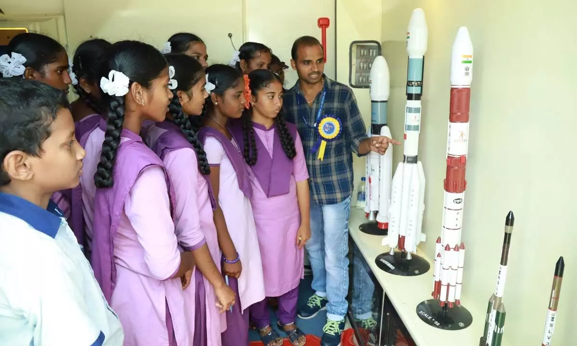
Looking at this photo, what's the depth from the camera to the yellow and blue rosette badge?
approximately 245 centimetres

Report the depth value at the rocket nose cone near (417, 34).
approximately 205 centimetres

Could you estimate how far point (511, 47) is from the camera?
approximately 172 centimetres

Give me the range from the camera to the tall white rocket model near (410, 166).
approximately 214 centimetres

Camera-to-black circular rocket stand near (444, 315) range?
approximately 191 centimetres

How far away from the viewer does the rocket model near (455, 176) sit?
approximately 186 centimetres

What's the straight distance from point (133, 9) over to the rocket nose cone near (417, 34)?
approximately 159 centimetres

